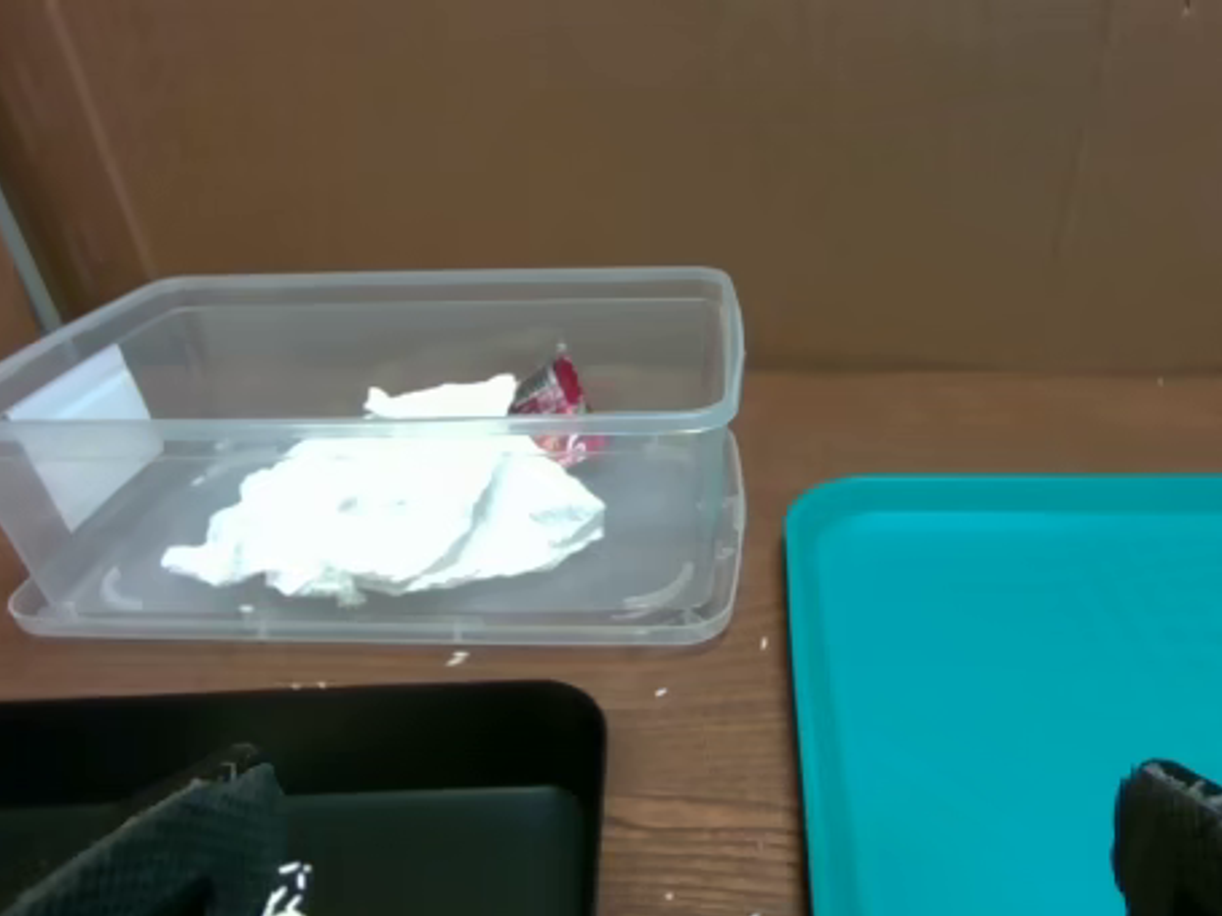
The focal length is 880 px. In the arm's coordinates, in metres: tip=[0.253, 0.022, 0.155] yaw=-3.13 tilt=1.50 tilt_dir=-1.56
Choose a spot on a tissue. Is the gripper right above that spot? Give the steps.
Tissue: pixel (388, 514)
Spot straight below the gripper: below the image
Offset right in the image ~ -0.144 m
Offset up in the image ~ 0.268 m
Image right, in the arm's axes = (cos(yaw), sin(yaw)) = (cos(-3.13), sin(-3.13)) = (-1.000, -0.012)
Image up, in the arm's axes = (-sin(yaw), cos(yaw)) = (0.012, -1.000)
Move = offset right * image right + offset up * image up = -0.144 * (-1.000, -0.012) + 0.268 * (0.012, -1.000) = (0.147, -0.266) m
Target = tip + move = (0.253, 0.022) + (0.147, -0.266) = (0.400, -0.244) m
Distance to move = sqrt(0.147**2 + (-0.266)**2) = 0.304 m
Lined up (within 0.02 m)? 0.304 >= 0.02, so no
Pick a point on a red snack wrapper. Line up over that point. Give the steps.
Red snack wrapper: pixel (549, 393)
Spot straight below the gripper: below the image
Offset right in the image ~ -0.088 m
Offset up in the image ~ 0.374 m
Image right, in the arm's axes = (cos(yaw), sin(yaw)) = (cos(-3.13), sin(-3.13)) = (-1.000, -0.012)
Image up, in the arm's axes = (-sin(yaw), cos(yaw)) = (0.012, -1.000)
Move = offset right * image right + offset up * image up = -0.088 * (-1.000, -0.012) + 0.374 * (0.012, -1.000) = (0.092, -0.373) m
Target = tip + move = (0.253, 0.022) + (0.092, -0.373) = (0.345, -0.351) m
Distance to move = sqrt(0.092**2 + (-0.373)**2) = 0.384 m
Lined up before moving (within 0.02 m)? 0.384 >= 0.02, so no
